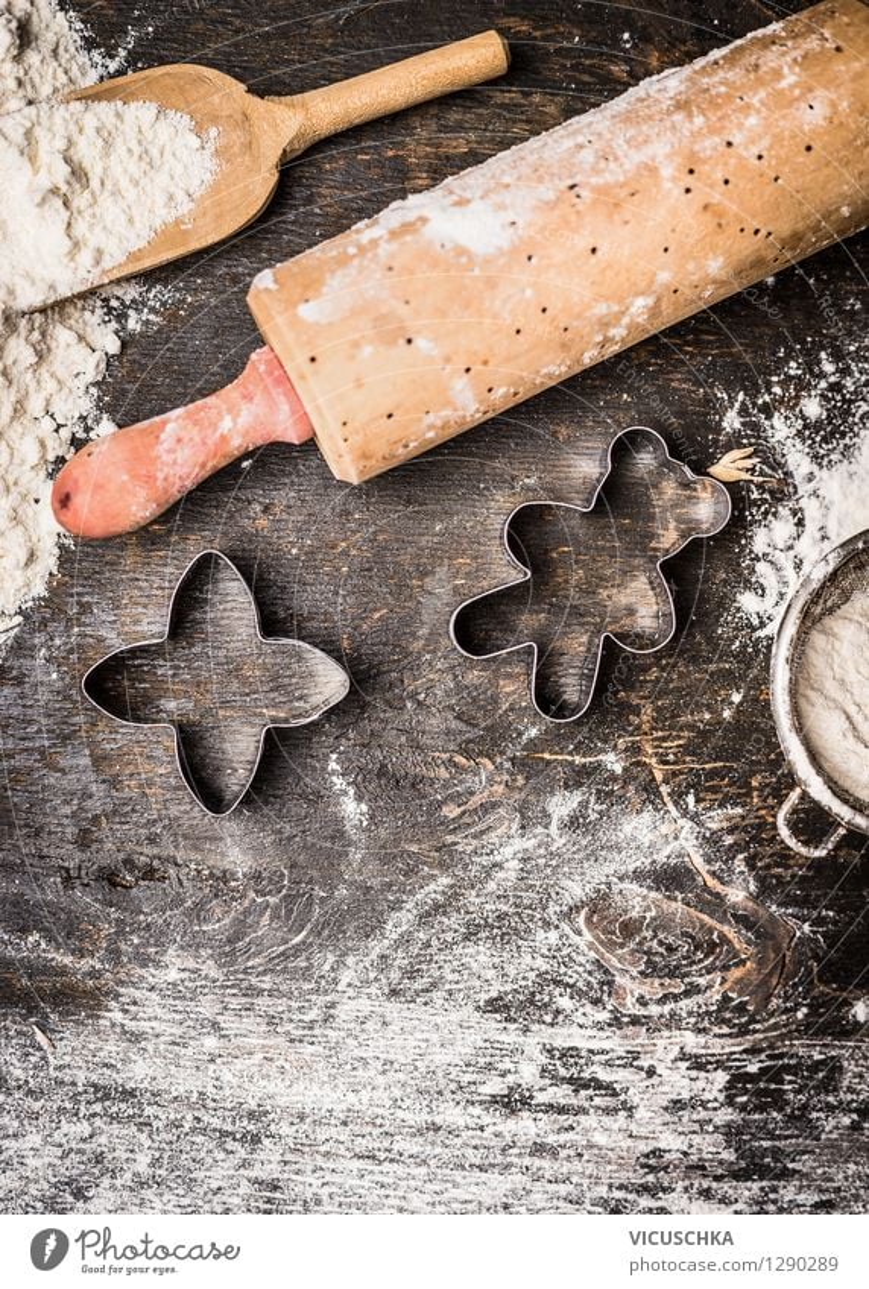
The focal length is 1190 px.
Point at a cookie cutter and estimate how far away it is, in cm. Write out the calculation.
Position in the image: (657, 580)
Edges: (502, 656), (693, 474)
Size in pixels = sqrt((693 - 502)**2 + (656 - 474)**2) = 264 px
Physical size ~ 8.3 cm
Distance from the camera = focal length * physical size / size in pixels = 1190 * 8.3 / 264 = 37.4 cm
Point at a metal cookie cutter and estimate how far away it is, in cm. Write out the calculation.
Position in the image: (593, 571)
Edges: (499, 656), (684, 468)
Size in pixels = sqrt((684 - 499)**2 + (656 - 468)**2) = 264 px
Physical size ~ 8.3 cm
Distance from the camera = focal length * physical size / size in pixels = 1190 * 8.3 / 264 = 37.4 cm
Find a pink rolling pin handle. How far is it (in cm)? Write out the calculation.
Position in the image: (176, 451)
Edges: (55, 515), (292, 387)
Size in pixels = sqrt((292 - 55)**2 + (515 - 387)**2) = 269 px
Physical size ~ 7.9 cm
Distance from the camera = focal length * physical size / size in pixels = 1190 * 7.9 / 269 = 34.9 cm
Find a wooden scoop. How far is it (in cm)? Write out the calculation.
Position in the image: (280, 129)
Edges: (91, 284), (505, 41)
Size in pixels = sqrt((505 - 91)**2 + (284 - 41)**2) = 480 px
Physical size ~ 14.4 cm
Distance from the camera = focal length * physical size / size in pixels = 1190 * 14.4 / 480 = 35.7 cm
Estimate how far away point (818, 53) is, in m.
0.338
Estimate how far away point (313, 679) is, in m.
0.370
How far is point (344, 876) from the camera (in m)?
0.381
